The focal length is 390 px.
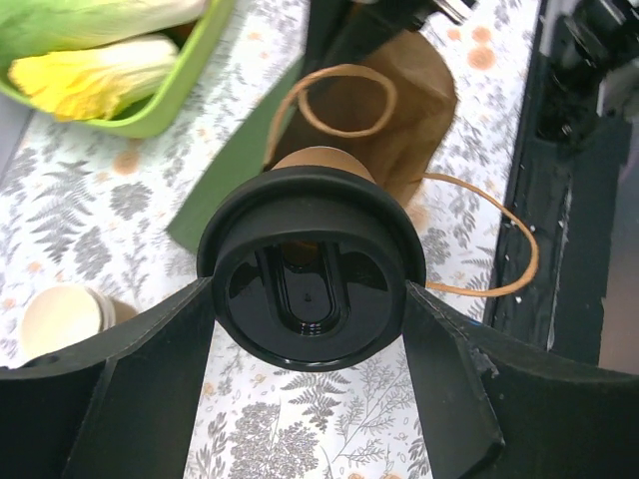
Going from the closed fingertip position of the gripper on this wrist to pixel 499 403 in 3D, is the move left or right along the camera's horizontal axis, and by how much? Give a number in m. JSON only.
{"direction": "right", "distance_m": 0.036}

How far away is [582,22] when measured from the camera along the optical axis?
0.44m

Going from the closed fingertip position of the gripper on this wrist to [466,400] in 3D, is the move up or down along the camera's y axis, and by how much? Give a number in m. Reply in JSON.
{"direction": "down", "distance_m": 0.017}

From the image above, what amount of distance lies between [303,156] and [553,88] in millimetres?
503

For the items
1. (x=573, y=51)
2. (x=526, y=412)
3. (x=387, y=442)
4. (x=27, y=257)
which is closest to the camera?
(x=526, y=412)

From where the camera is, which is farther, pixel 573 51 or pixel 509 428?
pixel 573 51

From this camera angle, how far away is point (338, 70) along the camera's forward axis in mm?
214

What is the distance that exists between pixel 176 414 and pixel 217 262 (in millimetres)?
50

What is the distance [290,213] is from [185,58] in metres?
0.47

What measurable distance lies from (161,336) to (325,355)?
0.07 m

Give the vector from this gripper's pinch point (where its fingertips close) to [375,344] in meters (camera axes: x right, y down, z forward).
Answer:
(0.026, 0.021, 0.000)

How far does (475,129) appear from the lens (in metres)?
0.53

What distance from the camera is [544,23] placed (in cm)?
56.0

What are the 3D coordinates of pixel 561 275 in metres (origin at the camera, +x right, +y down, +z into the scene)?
(0.303, 0.040, 0.470)

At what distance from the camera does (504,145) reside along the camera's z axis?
1.702ft

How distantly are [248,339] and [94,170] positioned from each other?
0.53 metres

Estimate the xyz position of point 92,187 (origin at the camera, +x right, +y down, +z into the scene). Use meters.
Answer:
(-0.317, -0.081, 0.562)

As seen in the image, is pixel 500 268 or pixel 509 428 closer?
pixel 509 428

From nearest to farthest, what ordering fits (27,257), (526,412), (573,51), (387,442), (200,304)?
(526,412) < (200,304) < (387,442) < (573,51) < (27,257)

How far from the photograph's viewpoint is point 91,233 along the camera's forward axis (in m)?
0.55

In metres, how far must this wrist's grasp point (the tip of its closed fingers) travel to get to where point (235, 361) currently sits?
0.37

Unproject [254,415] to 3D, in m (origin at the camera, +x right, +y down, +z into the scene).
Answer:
(-0.069, 0.206, 0.465)

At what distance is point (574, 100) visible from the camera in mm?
518

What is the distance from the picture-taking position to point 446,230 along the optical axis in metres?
0.50

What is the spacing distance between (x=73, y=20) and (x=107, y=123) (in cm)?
12.5

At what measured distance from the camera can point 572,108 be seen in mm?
516

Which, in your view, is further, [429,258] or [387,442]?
[429,258]
